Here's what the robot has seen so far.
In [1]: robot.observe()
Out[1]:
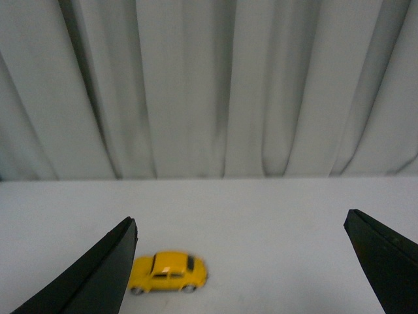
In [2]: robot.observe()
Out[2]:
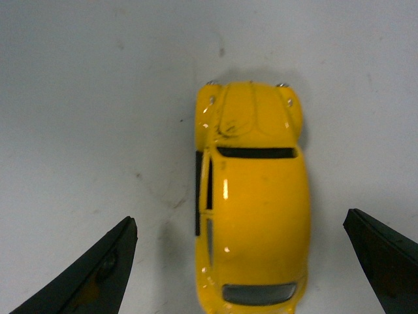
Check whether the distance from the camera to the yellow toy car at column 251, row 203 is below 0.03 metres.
No
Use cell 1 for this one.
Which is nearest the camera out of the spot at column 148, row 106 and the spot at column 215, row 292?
The spot at column 215, row 292
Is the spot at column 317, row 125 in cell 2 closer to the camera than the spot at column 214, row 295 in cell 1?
Yes
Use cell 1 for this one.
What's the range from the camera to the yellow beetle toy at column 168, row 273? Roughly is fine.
0.34 metres
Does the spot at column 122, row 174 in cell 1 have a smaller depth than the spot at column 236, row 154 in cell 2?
No
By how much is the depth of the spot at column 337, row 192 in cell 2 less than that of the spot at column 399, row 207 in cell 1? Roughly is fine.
0.34 metres
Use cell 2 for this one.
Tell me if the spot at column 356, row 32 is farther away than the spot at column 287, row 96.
Yes
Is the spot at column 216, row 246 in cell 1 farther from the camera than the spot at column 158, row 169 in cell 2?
Yes
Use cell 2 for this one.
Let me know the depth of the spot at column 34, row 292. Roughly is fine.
0.11 metres
